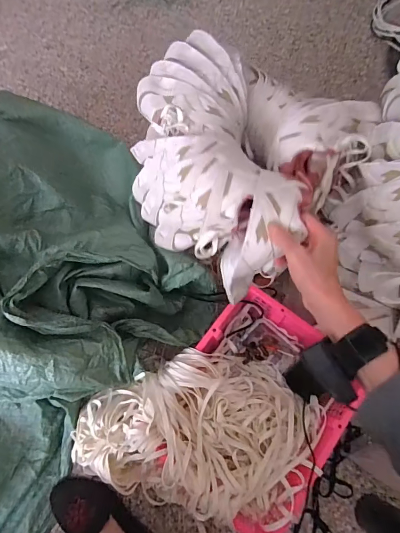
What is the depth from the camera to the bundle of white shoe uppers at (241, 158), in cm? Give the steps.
Opposite edges: (378, 105), (230, 302)
Actual size parallel to the image plane ≈ 40.2 cm
Size in pixels = √((378 - 230)² + (302 - 105)²) = 246 px
Focal length ≈ 350 px
Distance = focal length · actual size / size in pixels = 350 · 40.2 / 246 = 57.2 cm
